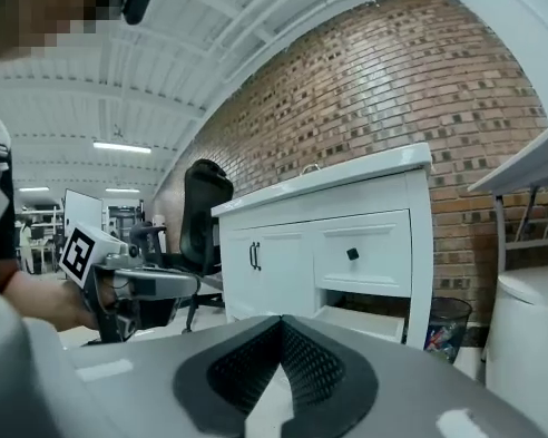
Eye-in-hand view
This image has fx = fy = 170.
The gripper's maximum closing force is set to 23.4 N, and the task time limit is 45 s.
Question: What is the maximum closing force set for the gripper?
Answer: The maximum closing force is set to 23.4 N.

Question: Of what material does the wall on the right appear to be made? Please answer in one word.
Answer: Brick

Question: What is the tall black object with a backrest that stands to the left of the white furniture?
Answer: An office chair

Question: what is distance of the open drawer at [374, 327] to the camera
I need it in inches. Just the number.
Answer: 15.0

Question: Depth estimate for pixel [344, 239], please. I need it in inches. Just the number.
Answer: 17.9

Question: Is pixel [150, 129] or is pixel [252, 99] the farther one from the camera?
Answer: pixel [150, 129]

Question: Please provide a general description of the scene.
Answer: The photo shows an indoor workspace with a white cabinet standing before a brick wall, and one of its lower drawers is open. A black office chair stands to the left and a dark waste bin to the right. A gripper occupies the foreground, and a person's hand with another device bearing a black-and-white marker is visible on the left.

